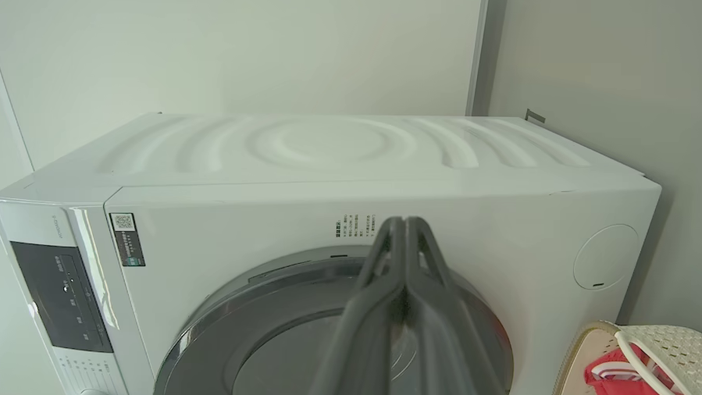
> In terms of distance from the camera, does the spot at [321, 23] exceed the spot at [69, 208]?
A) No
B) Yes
B
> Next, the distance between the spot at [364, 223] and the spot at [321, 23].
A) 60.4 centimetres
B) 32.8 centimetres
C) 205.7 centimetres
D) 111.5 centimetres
A
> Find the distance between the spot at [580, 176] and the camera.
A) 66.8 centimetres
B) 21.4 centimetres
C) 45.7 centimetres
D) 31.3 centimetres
C
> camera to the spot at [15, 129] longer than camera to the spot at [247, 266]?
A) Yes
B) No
A
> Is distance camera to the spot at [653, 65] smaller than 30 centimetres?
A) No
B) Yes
A
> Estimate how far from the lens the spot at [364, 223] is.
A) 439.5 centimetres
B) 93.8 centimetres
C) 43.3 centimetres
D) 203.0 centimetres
C
